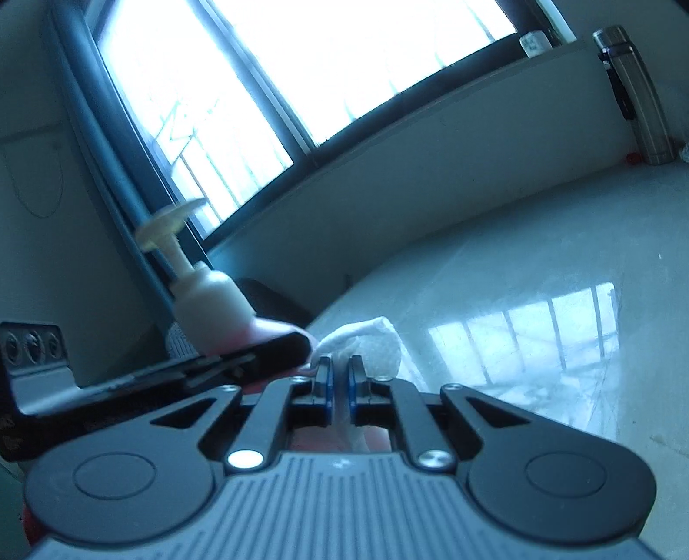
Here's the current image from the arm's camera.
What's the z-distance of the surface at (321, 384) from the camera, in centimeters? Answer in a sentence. From the lens, the surface at (321, 384) is about 9.9 cm away.
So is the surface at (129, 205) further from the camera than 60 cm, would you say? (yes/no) Yes.
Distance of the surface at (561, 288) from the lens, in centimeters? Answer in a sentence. The distance from the camera to the surface at (561, 288) is 31.4 cm.
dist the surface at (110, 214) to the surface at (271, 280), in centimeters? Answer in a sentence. The vector from the surface at (110, 214) to the surface at (271, 280) has a length of 64.4 cm.
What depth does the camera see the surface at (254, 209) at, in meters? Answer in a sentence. From the lens, the surface at (254, 209) is about 1.010 m away.
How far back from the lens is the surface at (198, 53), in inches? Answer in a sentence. In this image, the depth of the surface at (198, 53) is roughly 34.5 in.
